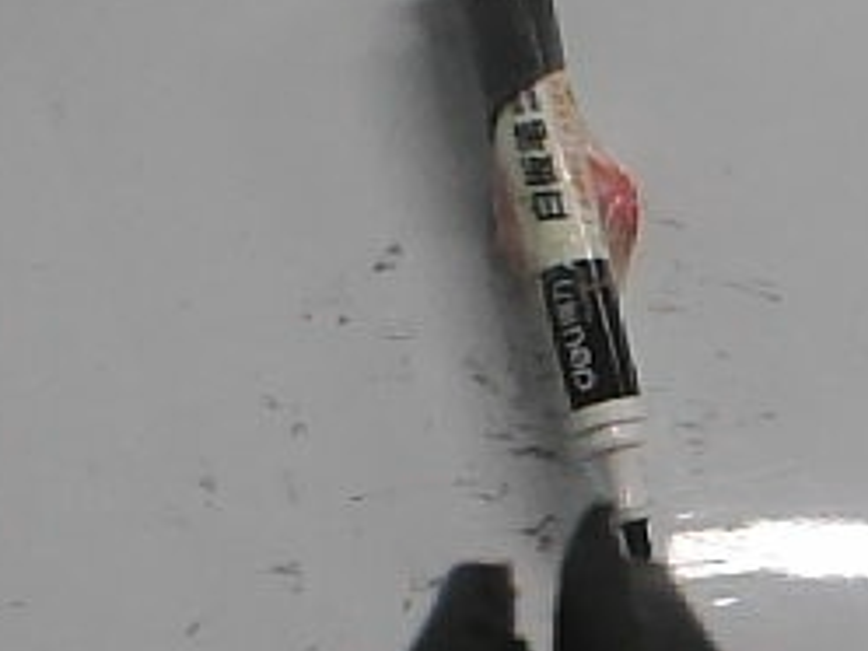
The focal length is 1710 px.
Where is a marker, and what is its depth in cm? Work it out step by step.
Position in the image: (568, 211)
Edges: (502, 237), (634, 203)
Apparent span = sqrt((634 - 502)**2 + (237 - 203)**2) = 136 px
True span ~ 2.8 cm
Distance from the camera = focal length * true span / apparent span = 1710 * 2.8 / 136 = 35.2 cm
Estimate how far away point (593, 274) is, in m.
0.33
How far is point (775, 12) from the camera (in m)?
0.37
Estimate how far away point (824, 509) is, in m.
0.34
